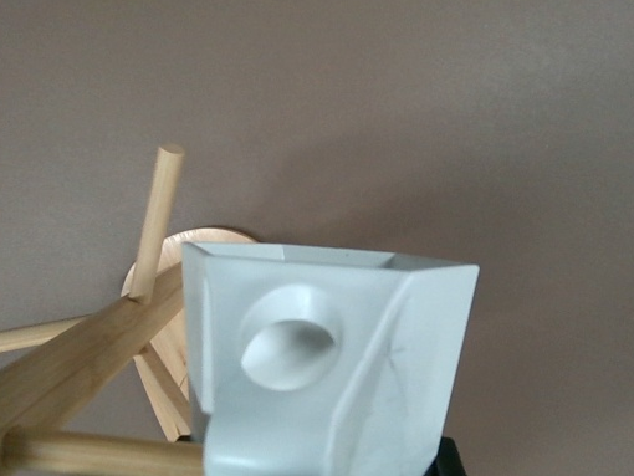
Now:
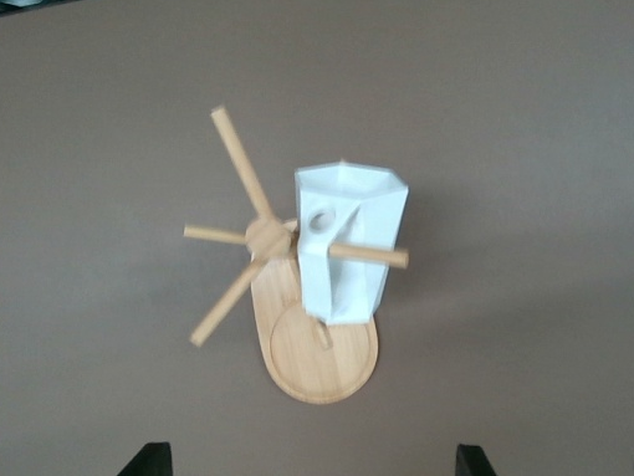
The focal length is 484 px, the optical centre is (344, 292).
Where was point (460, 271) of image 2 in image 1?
hidden
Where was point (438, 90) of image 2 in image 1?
out of view
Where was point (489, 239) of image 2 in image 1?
[482, 222]
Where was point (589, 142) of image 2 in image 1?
[625, 52]
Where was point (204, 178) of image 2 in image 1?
[15, 179]
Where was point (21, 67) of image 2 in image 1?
out of view
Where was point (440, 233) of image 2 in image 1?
[409, 222]
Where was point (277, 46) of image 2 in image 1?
out of view
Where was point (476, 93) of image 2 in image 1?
out of view
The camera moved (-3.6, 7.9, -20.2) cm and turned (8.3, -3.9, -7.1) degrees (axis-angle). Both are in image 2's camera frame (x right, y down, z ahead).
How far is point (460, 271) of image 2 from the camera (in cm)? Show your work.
Same point in image 1: hidden, so can't triangulate
Depth ≈ 57.7 cm
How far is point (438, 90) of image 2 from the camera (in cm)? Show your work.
Same point in image 1: out of view, so can't triangulate
Depth ≈ 56.1 cm
